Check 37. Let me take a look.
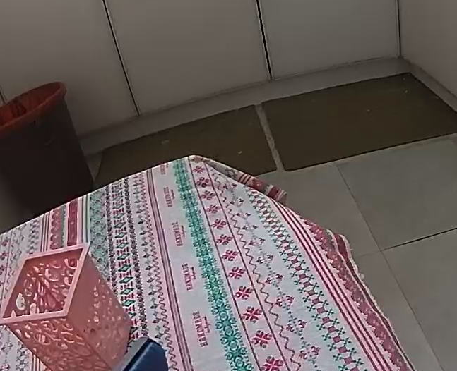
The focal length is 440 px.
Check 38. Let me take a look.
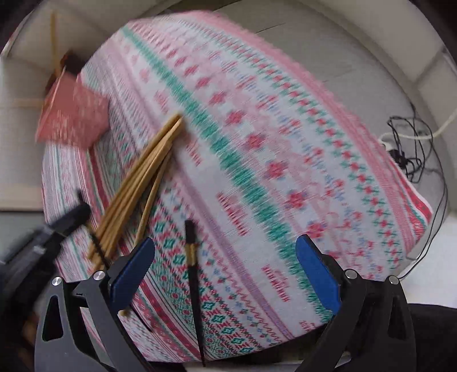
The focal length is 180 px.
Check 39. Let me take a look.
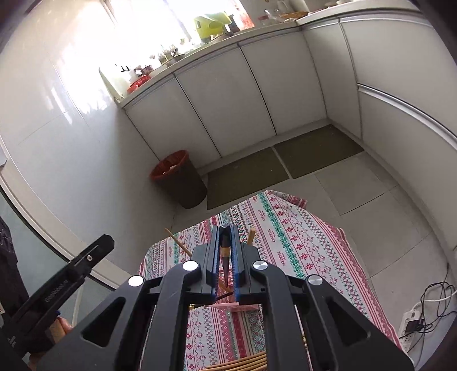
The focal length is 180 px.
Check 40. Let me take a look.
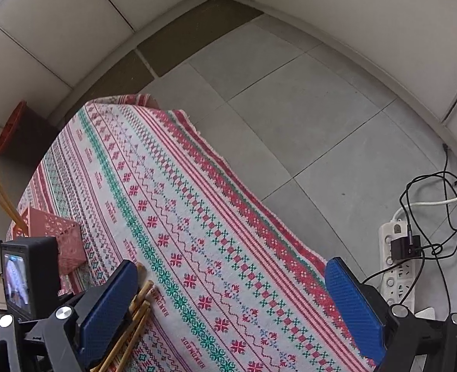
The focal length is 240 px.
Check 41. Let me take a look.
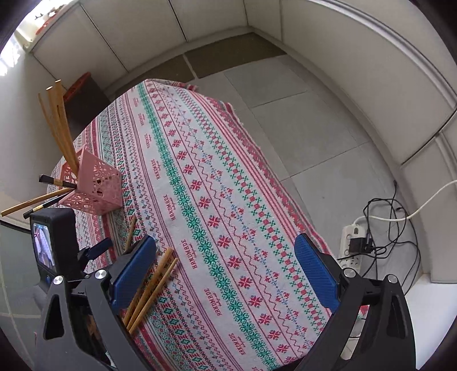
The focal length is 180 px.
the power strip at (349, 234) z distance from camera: 14.5 inches
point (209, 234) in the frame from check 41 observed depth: 8.4 inches
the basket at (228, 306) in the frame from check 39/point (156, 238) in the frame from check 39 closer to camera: The basket at (228, 306) in the frame from check 39
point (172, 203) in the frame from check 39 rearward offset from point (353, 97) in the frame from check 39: 21.2 inches
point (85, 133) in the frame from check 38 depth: 6.8 inches
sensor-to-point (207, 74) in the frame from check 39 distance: 32.1 inches
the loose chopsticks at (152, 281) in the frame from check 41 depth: 8.0 inches
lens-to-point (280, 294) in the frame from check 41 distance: 6.8 inches
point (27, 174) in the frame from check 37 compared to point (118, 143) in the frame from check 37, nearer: Point (27, 174) in the frame from check 37
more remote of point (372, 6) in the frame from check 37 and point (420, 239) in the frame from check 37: Point (372, 6) in the frame from check 37
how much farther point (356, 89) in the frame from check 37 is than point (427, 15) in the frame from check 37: 10.9 inches
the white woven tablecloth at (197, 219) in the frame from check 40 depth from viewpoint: 9.9 inches
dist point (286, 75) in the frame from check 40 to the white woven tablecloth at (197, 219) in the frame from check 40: 20.8 inches
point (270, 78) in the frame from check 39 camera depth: 32.9 inches
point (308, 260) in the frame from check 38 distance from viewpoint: 3.5 inches
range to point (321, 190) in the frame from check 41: 17.7 inches
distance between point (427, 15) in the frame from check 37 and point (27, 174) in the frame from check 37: 41.8 inches
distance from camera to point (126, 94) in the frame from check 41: 13.9 inches
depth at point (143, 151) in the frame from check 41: 11.1 inches
